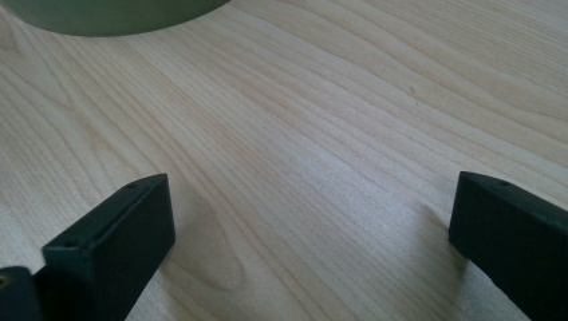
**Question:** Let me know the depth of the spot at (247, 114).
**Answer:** 119mm

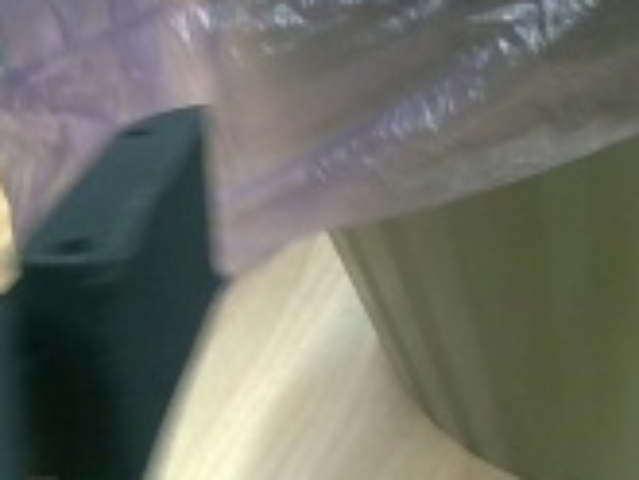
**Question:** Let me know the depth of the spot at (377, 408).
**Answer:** 279mm

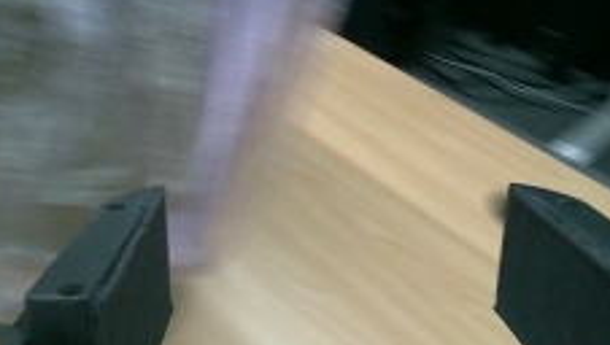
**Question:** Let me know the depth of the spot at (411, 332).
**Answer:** 309mm

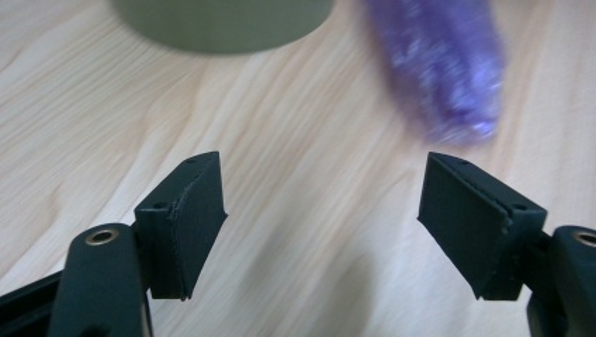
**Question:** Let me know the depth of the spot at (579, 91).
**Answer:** 187mm

